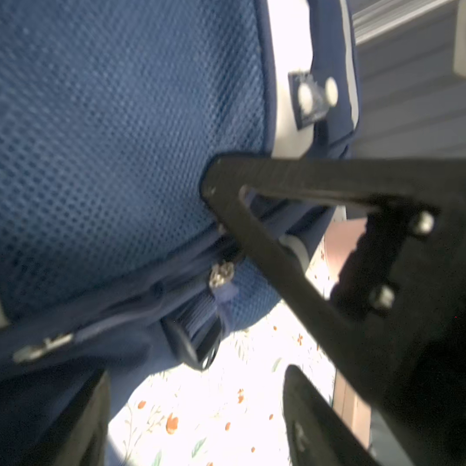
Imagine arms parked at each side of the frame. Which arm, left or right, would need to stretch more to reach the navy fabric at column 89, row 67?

Right

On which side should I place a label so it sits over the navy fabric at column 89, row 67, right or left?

Left

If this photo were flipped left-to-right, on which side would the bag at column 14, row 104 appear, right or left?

Right

